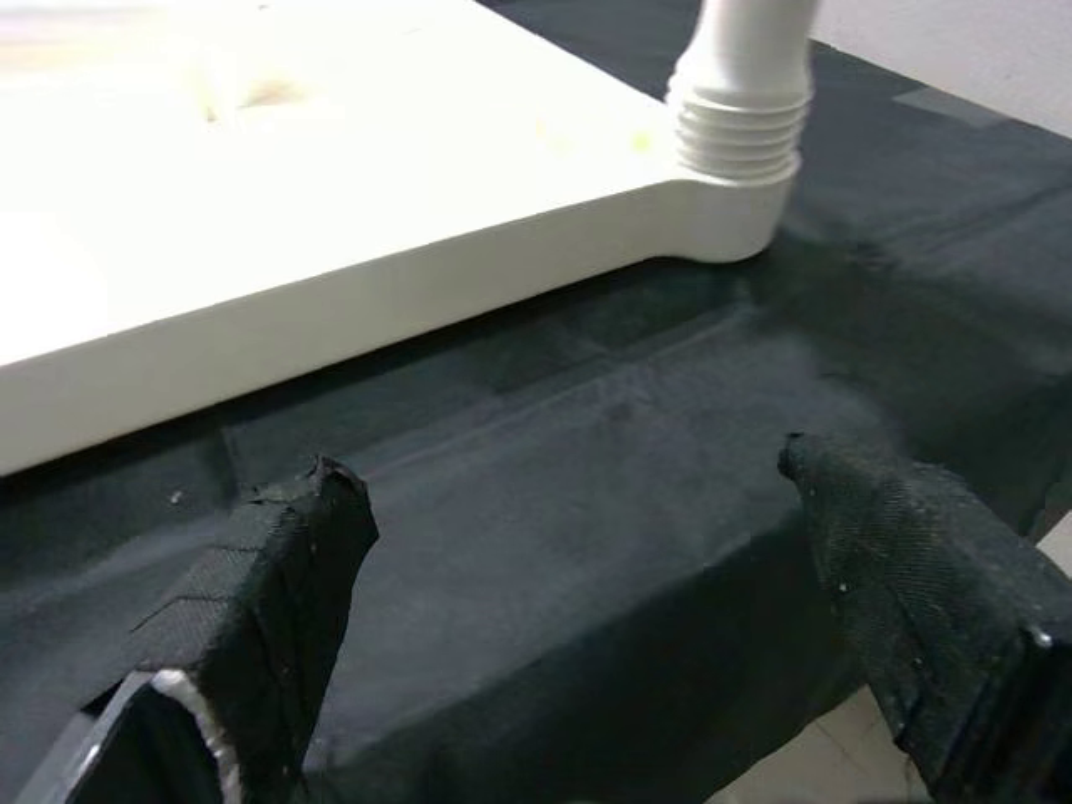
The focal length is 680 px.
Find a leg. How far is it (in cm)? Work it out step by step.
Location: (737, 119)
Opposite edges: (668, 84), (812, 94)
Size in pixels = √((812 − 668)² + (94 − 84)²) = 144 px
True size ≈ 5.1 cm
Depth = focal length × true size ÷ size in pixels = 680 × 5.1 ÷ 144 = 24.1 cm
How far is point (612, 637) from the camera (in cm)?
17.1
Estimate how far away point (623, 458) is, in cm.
20.5
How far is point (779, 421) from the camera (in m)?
0.216
